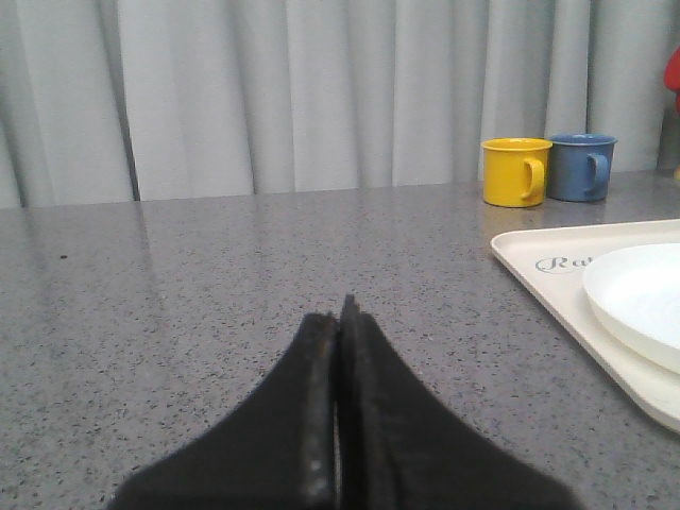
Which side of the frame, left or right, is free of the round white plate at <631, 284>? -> left
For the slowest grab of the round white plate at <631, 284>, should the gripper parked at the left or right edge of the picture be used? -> left
